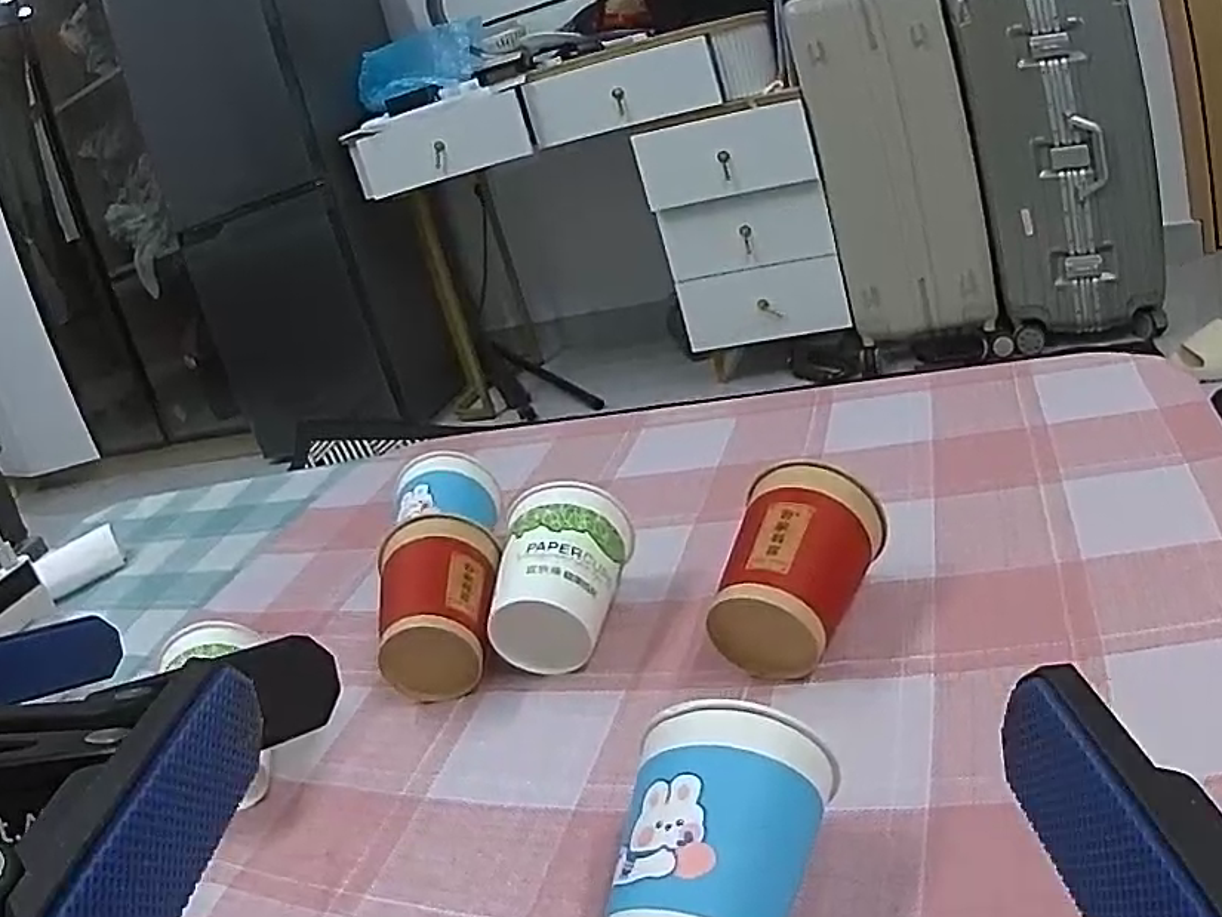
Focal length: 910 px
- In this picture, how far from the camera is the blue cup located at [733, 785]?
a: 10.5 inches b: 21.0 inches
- a
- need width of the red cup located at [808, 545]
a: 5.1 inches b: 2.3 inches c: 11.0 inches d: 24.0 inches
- b
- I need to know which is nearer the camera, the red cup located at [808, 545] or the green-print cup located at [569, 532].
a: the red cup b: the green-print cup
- a
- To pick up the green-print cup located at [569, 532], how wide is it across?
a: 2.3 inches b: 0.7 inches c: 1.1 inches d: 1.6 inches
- a
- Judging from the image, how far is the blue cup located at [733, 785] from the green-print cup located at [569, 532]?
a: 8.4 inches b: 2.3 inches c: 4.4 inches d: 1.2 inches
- a
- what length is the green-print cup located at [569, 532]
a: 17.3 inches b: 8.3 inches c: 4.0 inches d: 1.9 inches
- c
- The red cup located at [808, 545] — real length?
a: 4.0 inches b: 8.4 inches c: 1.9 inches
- a
